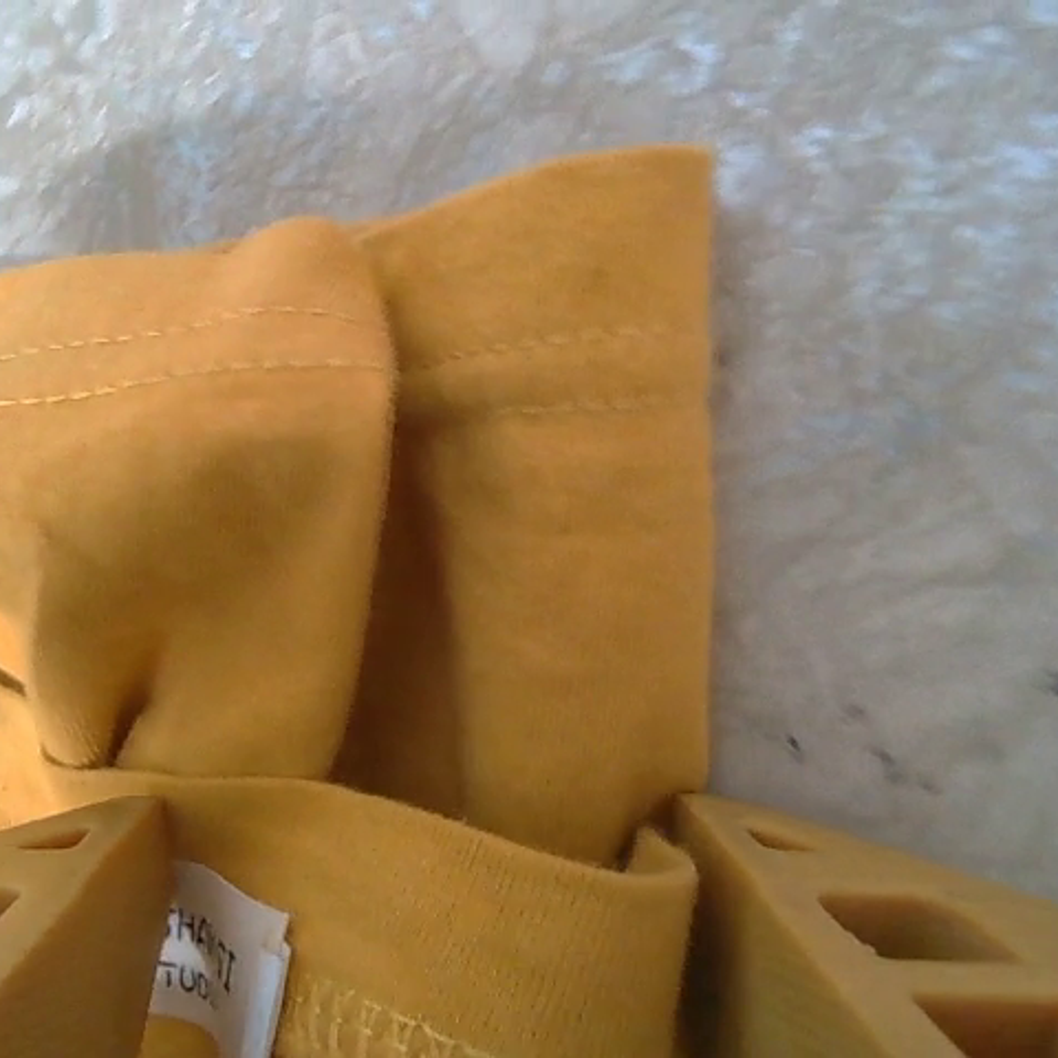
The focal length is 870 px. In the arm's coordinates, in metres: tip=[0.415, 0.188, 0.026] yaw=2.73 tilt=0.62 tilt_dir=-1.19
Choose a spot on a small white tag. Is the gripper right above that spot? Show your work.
Small white tag: at (223, 964)
Going straight down, the gripper lands at: (417, 836)
Gap right in the image ≈ -0.014 m
Gap up in the image ≈ -0.010 m
Image right, in the arm's axes = (cos(yaw), sin(yaw)) = (cos(2.73), sin(2.73)) = (-0.916, 0.400)
Image up, in the arm's axes = (-sin(yaw), cos(yaw)) = (-0.400, -0.916)
Move = gap right × image right + gap up × image up = -0.014 × (-0.916, 0.400) + (-0.010) × (-0.400, -0.916) = (0.017, 0.004) m
New position = tip + move = (0.415, 0.188) + (0.017, 0.004) = (0.432, 0.192) m
Length of the move = √(0.017² + 0.004²) = 0.017 m
Lined up (within 0.02 m)? 0.017 < 0.02, so yes
